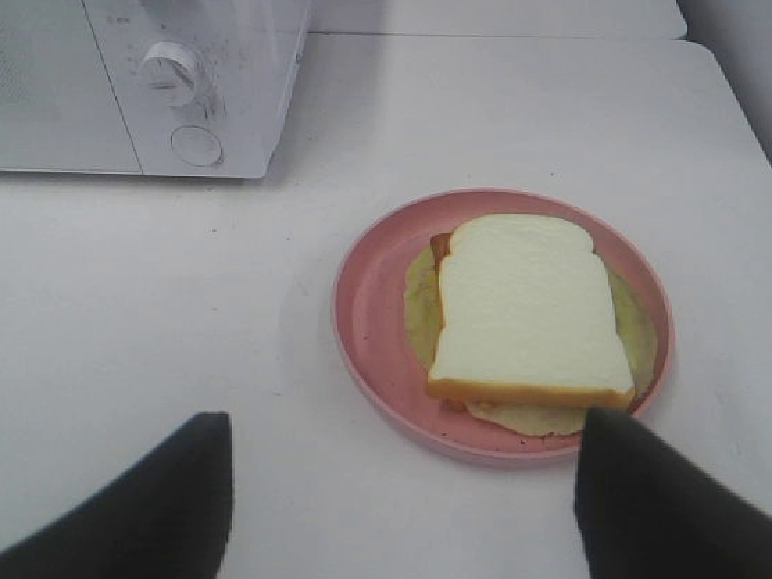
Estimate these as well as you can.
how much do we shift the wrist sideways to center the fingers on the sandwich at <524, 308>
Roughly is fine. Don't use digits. Right seven centimetres
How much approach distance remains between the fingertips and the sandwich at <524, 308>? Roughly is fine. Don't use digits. Twenty-seven centimetres
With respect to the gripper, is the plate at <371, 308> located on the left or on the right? Left
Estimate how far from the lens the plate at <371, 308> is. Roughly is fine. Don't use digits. Forty-six centimetres
